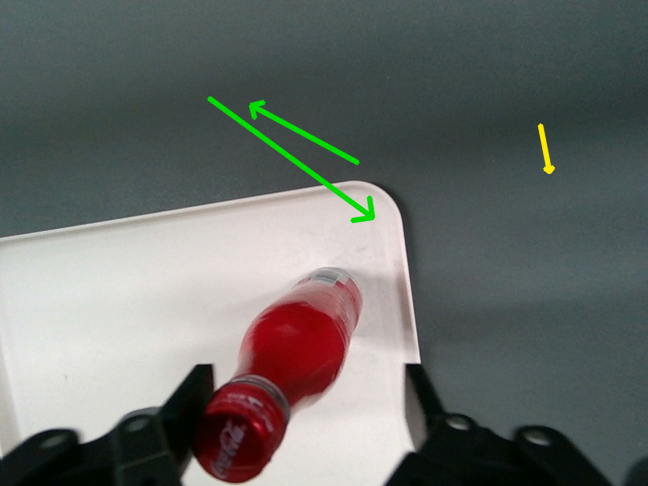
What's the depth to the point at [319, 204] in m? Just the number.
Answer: 0.297
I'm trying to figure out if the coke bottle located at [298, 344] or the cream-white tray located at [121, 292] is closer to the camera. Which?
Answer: coke bottle
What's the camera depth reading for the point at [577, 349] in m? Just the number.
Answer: 0.283
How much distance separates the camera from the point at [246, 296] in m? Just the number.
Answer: 0.310
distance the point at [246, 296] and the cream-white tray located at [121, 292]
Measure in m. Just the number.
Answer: 0.108
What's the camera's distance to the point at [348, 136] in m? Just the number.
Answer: 0.291
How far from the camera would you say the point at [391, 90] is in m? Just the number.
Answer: 0.285
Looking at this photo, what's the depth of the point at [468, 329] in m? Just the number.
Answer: 0.291
